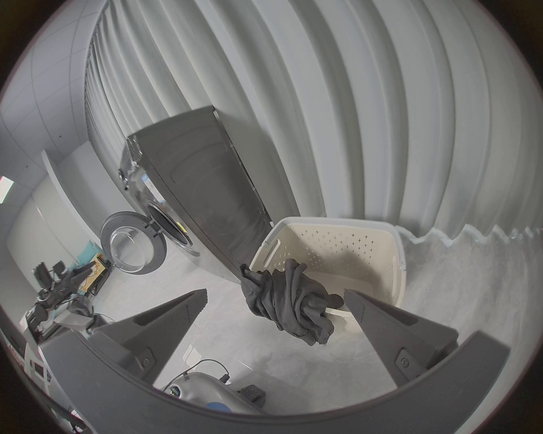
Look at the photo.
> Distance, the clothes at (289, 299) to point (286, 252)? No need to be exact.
I'd say 267 millimeters.
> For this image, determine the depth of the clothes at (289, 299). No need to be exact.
I'd estimate 292 millimeters.
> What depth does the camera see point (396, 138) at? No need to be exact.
360 millimeters or so.
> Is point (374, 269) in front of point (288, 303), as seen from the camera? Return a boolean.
False
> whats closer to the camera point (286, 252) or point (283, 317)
Point (283, 317) is closer.
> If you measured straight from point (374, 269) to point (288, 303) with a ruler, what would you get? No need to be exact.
About 380 millimeters.
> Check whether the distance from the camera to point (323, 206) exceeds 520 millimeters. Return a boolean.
True
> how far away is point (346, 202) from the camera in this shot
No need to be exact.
I'd estimate 619 millimeters.
